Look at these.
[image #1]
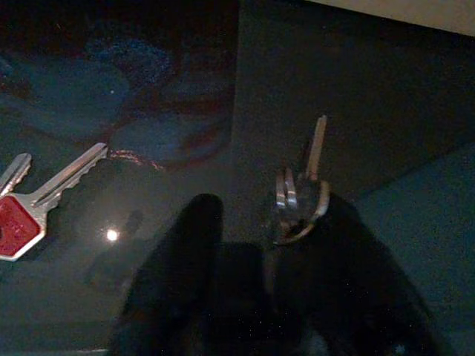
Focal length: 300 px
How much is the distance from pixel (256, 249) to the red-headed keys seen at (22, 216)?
roughly 8.3 cm
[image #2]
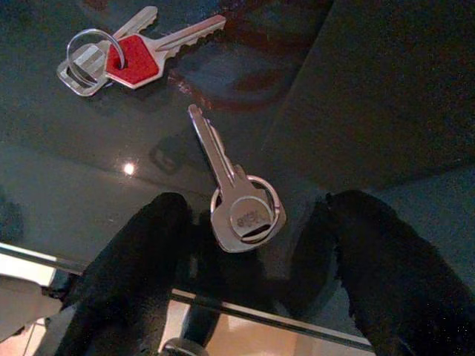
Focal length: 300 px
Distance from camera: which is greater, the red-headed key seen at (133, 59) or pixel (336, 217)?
the red-headed key seen at (133, 59)
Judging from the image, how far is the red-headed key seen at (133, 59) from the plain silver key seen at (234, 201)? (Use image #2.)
roughly 6.9 cm
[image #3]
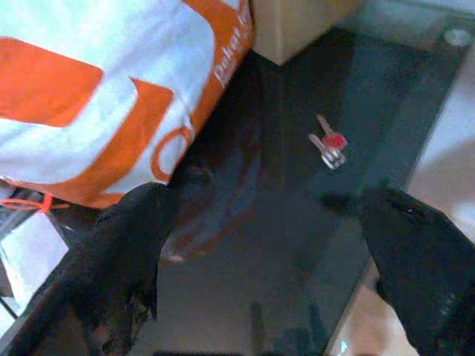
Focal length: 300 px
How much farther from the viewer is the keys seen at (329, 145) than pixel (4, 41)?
roughly 14.8 cm
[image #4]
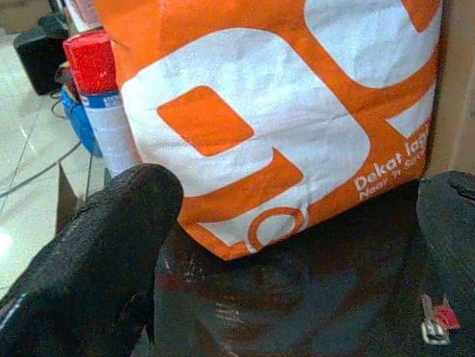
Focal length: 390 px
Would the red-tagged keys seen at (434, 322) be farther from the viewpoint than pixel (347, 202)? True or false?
false
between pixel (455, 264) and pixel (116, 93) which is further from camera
pixel (116, 93)
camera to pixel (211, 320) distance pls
roughly 35.5 cm
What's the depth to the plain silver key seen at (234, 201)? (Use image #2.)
roughly 10.0 cm
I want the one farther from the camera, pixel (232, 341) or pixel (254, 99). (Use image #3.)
pixel (254, 99)
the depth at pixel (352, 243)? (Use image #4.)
roughly 39.2 cm
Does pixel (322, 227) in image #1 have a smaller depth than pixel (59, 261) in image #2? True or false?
true
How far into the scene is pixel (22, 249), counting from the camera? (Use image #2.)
roughly 10.6 cm
